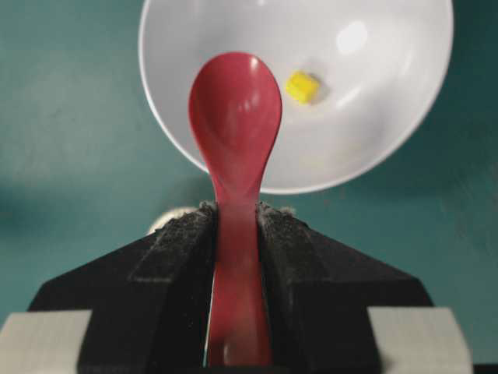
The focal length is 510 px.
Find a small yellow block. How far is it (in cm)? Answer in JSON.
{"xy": [303, 86], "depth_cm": 29.3}
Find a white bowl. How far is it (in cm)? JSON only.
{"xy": [377, 54], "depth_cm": 27.6}
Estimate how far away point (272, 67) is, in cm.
30.4
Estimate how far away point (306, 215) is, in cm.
31.3
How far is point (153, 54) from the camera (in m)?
0.266
